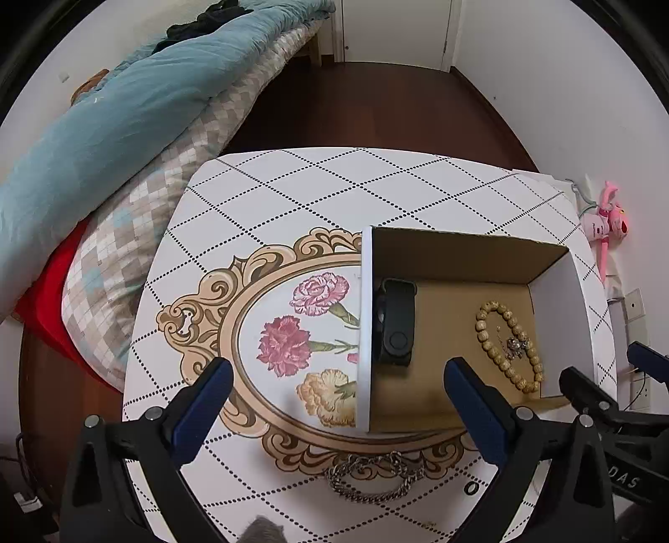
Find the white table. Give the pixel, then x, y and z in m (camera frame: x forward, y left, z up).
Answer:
[335,188], at (0.256, 0.002, 0.100)

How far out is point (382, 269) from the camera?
19.0 cm

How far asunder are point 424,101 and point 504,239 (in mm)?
1449

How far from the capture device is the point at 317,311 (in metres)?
0.204

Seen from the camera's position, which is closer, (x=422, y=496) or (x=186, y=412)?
(x=186, y=412)

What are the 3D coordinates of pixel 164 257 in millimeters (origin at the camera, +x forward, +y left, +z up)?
(231, 186, 29)

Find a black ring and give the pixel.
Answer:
(471, 488)

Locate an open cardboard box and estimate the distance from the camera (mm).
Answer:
(464, 251), 164 mm

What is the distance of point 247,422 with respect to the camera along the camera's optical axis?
0.168 metres

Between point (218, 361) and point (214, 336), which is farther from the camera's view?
point (214, 336)

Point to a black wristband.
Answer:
[397, 322]

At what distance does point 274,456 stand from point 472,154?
1.226 metres

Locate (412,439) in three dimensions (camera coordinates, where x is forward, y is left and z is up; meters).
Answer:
(0.160, -0.056, -0.116)

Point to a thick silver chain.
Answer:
(372, 476)

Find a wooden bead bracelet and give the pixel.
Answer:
(506, 347)

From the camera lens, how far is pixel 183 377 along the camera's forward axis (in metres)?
0.182

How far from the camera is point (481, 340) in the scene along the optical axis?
18.2 centimetres

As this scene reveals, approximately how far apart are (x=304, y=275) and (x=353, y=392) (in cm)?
10.3

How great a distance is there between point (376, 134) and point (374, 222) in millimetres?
945

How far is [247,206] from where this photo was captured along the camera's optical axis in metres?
0.252

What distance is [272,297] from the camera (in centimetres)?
21.0

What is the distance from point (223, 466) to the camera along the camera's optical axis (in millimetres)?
151

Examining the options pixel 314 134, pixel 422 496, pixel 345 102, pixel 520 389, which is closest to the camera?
pixel 422 496
